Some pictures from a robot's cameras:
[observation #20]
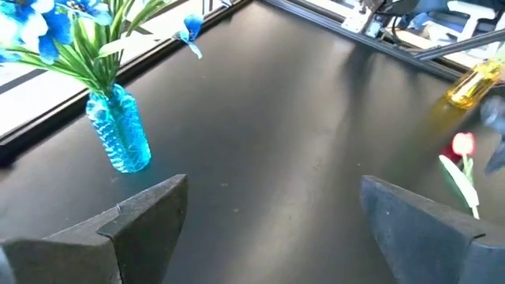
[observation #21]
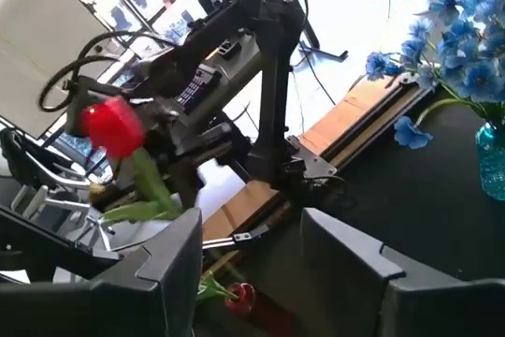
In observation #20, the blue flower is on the left.
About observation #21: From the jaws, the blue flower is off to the right as seen in the photo.
